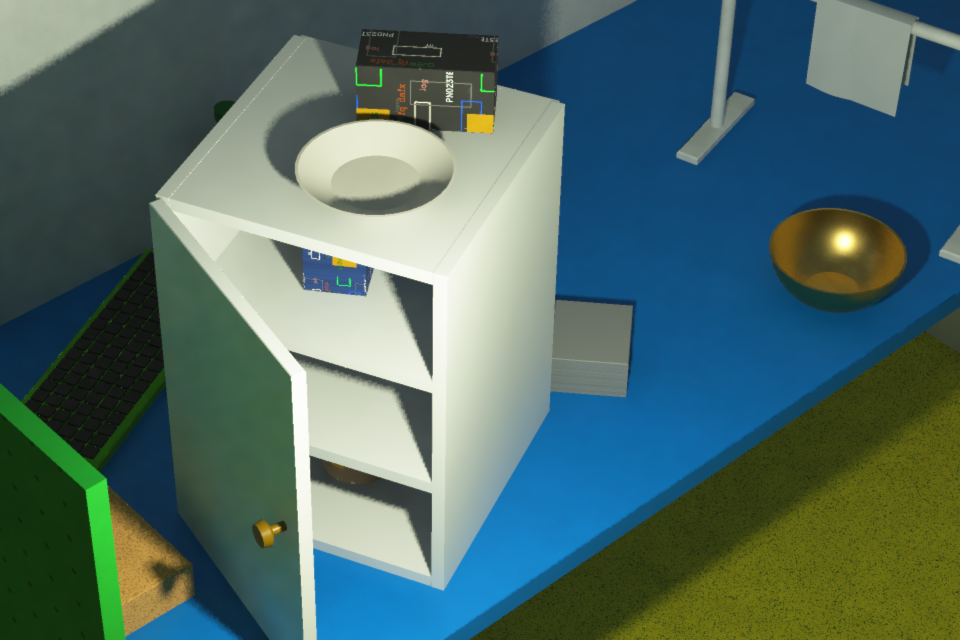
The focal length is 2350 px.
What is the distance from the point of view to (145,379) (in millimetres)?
2641

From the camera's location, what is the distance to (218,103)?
2.729 m

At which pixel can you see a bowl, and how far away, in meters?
(836, 258), 2.835 meters

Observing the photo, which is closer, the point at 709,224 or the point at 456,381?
the point at 456,381

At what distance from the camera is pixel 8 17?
2.506 metres

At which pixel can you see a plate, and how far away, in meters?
[375, 168], 2.271 meters

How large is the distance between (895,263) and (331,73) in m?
0.773

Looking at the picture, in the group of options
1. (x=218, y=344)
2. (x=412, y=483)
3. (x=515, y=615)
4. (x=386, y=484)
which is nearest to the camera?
(x=218, y=344)

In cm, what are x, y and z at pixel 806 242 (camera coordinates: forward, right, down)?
(283.2, 39.4, -9.3)

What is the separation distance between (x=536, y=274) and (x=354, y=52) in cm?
29.7

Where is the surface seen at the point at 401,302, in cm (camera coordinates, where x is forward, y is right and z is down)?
(233.6, -7.8, -1.7)

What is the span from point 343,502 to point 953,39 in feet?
2.998

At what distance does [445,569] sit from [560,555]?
13.3 cm

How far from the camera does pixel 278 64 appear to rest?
94.82 inches

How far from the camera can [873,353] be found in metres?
2.732

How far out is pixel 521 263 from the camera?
7.783ft

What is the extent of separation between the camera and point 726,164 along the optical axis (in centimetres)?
299.4

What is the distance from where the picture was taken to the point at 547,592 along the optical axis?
133.11 inches

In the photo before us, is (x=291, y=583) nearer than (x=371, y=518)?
Yes
